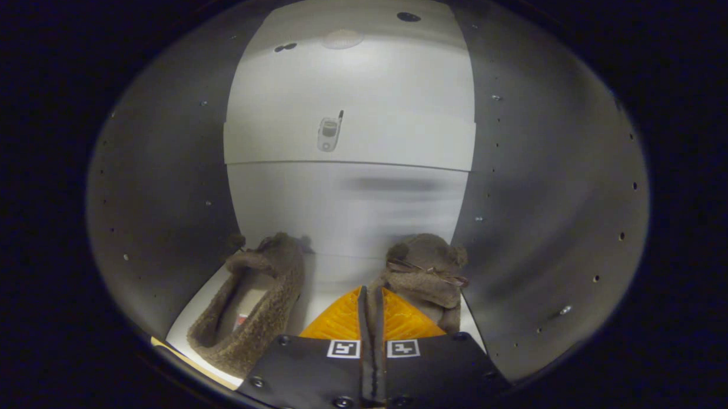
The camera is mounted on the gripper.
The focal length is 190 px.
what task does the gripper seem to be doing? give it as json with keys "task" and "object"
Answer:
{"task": "picking up or arranging footwear", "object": "fuzzy brown slippers"}
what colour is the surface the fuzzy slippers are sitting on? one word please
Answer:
white
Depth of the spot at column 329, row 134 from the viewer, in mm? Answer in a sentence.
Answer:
The depth of the spot at column 329, row 134 is 213 mm.
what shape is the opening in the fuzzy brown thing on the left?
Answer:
it's a long, rounded oval.
